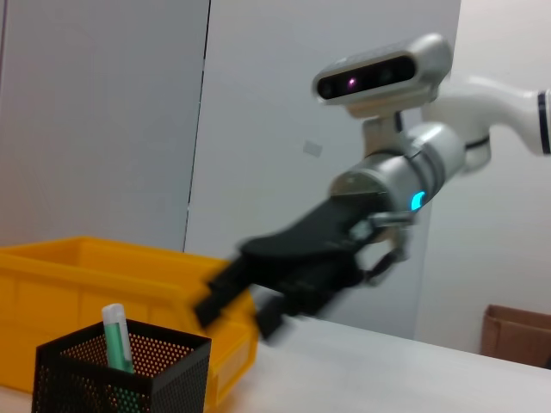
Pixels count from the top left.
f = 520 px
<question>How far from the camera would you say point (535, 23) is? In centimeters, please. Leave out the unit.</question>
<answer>247.8</answer>
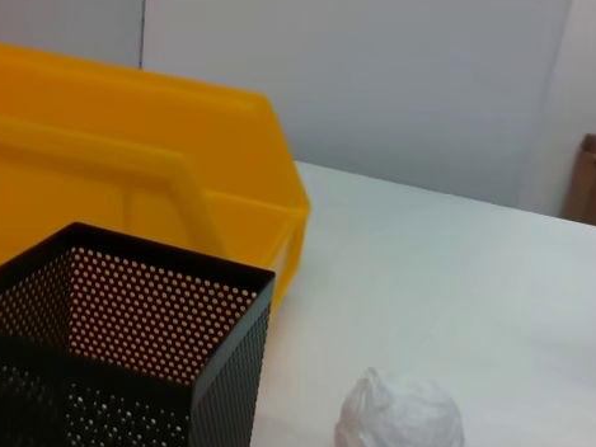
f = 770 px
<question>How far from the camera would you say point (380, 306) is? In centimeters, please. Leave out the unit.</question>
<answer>48.4</answer>
